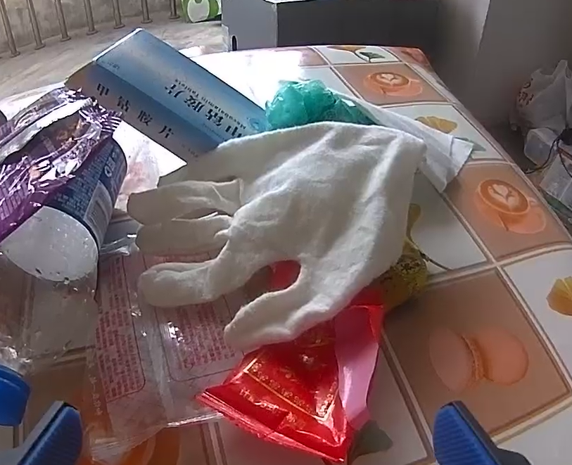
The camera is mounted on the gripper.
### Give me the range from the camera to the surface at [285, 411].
6.4in

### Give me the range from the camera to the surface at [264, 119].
11.8in

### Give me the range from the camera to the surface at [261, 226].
8.4in

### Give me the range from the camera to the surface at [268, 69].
17.7in

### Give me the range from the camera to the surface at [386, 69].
18.3in

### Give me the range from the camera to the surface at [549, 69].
48.1in

